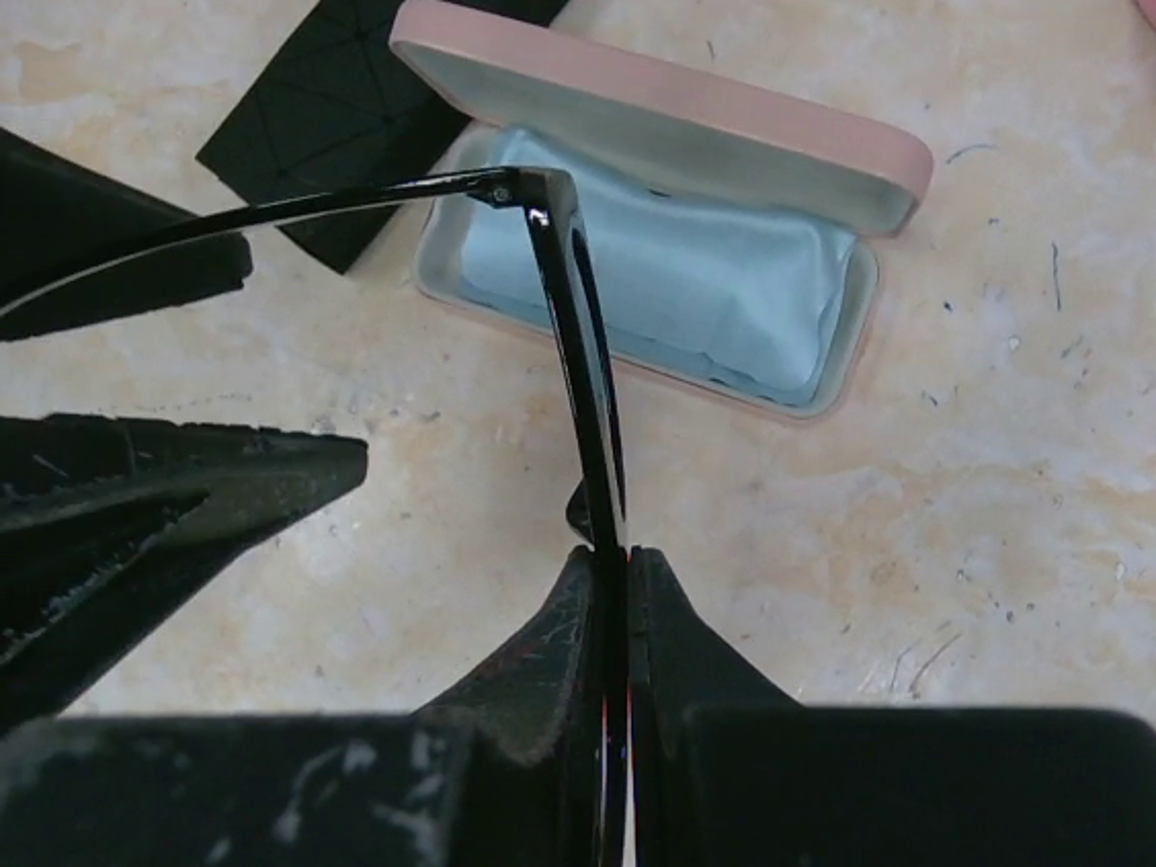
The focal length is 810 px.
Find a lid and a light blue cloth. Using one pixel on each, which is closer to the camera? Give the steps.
Lid: pixel (677, 128), depth ~ 22.4 cm
Light blue cloth: pixel (718, 292), depth ~ 28.7 cm
Comparison: 22.4 < 28.7
Closer to the camera: lid
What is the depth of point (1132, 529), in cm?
26.7
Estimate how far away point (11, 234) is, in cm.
13.6
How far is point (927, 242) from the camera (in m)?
0.29
